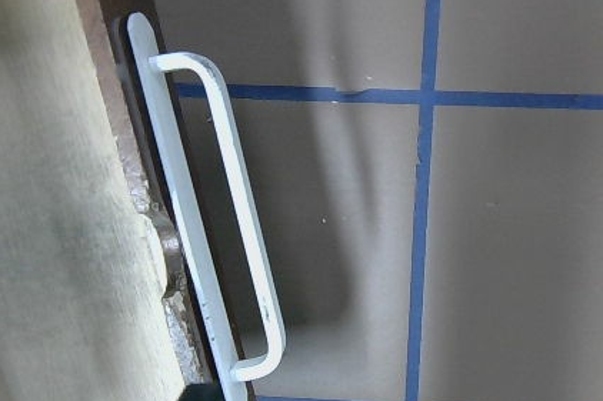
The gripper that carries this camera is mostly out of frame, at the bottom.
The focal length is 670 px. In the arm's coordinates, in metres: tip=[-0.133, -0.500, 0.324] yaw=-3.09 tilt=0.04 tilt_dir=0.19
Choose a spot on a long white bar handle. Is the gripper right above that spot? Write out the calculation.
Long white bar handle: pixel (155, 64)
Going straight down, the gripper lands at: (420, 192)
Gap right in the picture: about -0.121 m
Gap up in the picture: about 0.085 m
Picture right, in the arm's axes = (cos(yaw), sin(yaw)) = (cos(-3.09), sin(-3.09)) = (-0.999, -0.052)
Picture up, in the arm's axes = (-sin(yaw), cos(yaw)) = (0.052, -0.999)
Move = gap right * picture right + gap up * picture up = -0.121 * (-0.999, -0.052) + 0.085 * (0.052, -0.999) = (0.125, -0.079) m
New position = tip + move = (-0.133, -0.500) + (0.125, -0.079) = (-0.008, -0.579) m
Distance to move = sqrt(0.125^2 + (-0.079)^2) = 0.148 m
Lined up (within 0.02 m)? 0.148 >= 0.02, so no
